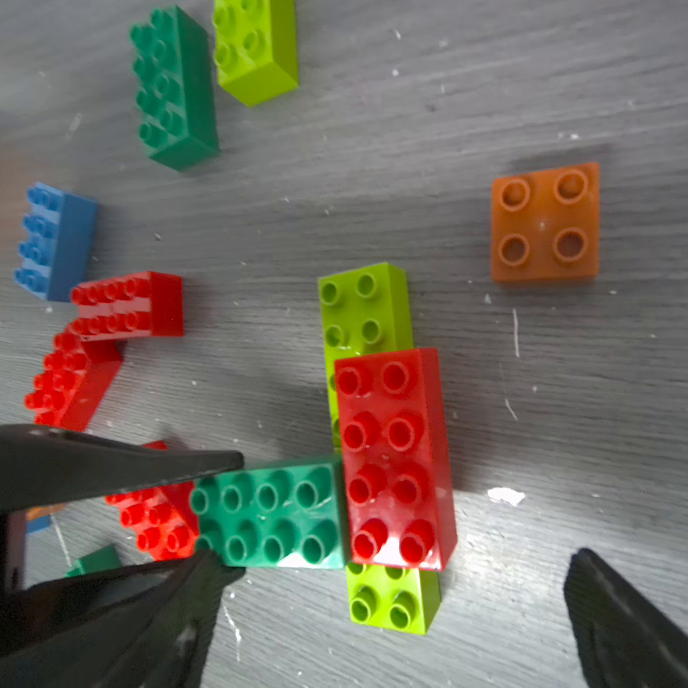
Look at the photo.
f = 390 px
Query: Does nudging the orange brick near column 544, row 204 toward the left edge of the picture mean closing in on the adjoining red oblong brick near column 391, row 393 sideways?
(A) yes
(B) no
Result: (A) yes
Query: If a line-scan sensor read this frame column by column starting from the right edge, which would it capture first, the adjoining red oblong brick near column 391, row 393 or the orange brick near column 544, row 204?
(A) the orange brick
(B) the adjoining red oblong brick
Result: (A) the orange brick
